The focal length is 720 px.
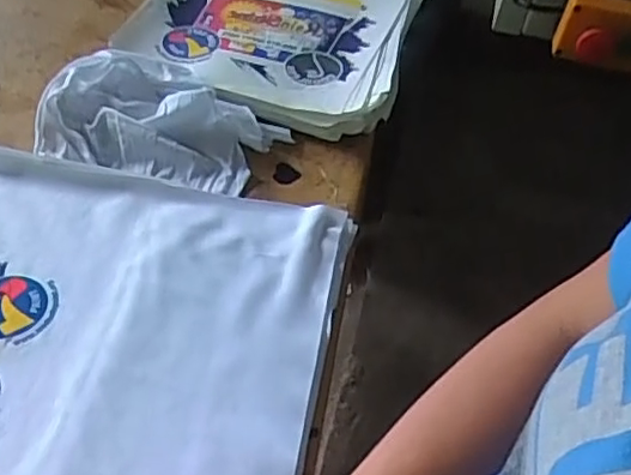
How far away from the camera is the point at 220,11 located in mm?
1017

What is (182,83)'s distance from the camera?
0.87 metres

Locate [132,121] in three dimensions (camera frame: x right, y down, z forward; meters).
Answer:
(-0.215, -0.135, 0.825)

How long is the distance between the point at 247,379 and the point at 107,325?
0.468ft

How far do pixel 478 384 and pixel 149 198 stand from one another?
45.6cm

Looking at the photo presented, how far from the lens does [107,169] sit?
79.0 cm

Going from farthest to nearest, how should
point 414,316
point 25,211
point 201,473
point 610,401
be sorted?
point 414,316, point 25,211, point 201,473, point 610,401

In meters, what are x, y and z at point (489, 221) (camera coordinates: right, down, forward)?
(0.437, -0.041, 1.850)

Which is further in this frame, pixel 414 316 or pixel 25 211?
pixel 414 316

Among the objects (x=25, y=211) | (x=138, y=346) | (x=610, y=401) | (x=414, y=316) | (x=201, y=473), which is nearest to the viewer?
(x=610, y=401)

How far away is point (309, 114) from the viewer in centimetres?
86.7

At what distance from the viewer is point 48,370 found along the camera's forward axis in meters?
0.61

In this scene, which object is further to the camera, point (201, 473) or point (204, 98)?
point (204, 98)

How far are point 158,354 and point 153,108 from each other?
338 millimetres

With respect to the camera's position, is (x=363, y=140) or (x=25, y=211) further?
(x=363, y=140)

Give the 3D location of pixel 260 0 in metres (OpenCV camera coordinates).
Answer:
(-0.081, -0.347, 1.044)

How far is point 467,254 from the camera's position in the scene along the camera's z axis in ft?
5.79

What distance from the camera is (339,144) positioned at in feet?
2.82

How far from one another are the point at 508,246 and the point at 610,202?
1.058 feet

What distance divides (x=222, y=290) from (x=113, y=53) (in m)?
0.37

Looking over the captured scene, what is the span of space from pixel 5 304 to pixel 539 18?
71.1 cm

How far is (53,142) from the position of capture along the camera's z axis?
79.9 cm

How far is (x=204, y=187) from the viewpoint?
0.81m
